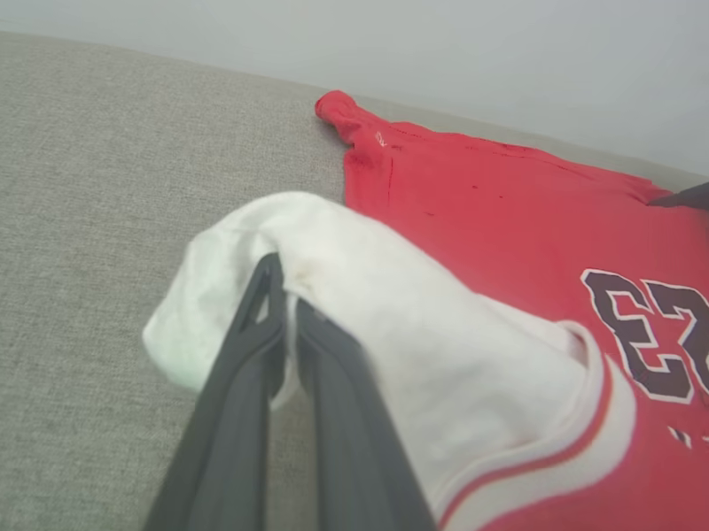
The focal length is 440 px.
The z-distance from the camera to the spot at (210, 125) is 28.4 cm.
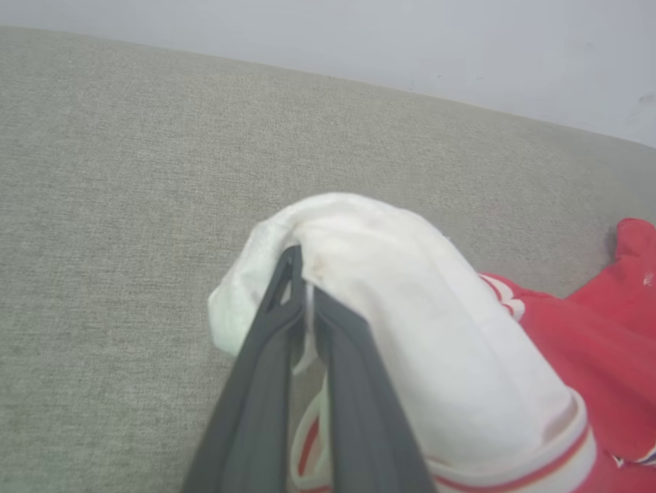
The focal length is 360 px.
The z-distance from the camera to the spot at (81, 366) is 15.1 cm.
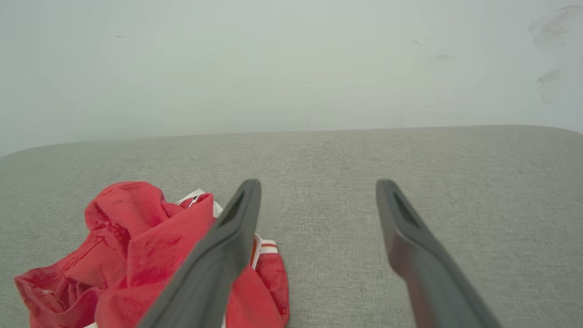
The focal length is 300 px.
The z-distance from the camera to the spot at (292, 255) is 26.9 cm.
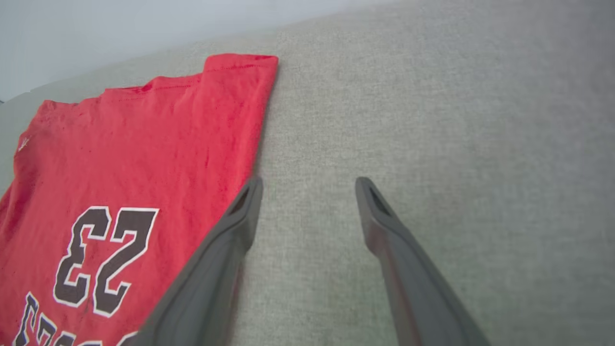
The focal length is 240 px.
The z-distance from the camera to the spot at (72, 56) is 49.4 cm.
